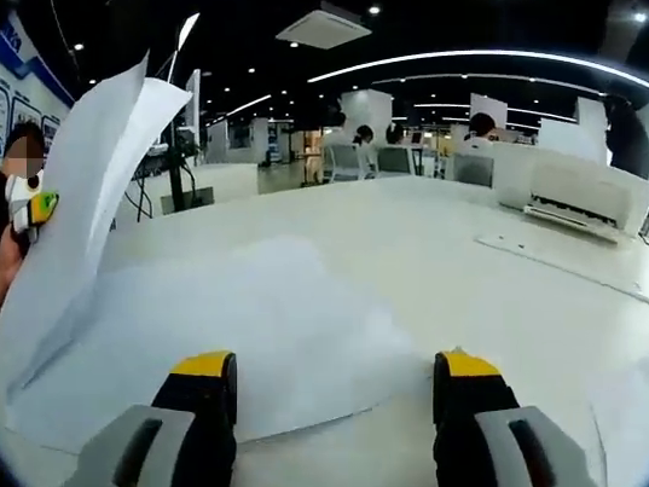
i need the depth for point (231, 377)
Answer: ~9.1 centimeters
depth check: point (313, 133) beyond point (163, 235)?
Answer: Yes
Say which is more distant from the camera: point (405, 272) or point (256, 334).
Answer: Point (405, 272)
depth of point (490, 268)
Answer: ~20.8 centimeters
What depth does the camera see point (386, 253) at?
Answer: ~25.2 centimeters
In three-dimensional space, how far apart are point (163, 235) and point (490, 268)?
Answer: ~41.6 centimeters
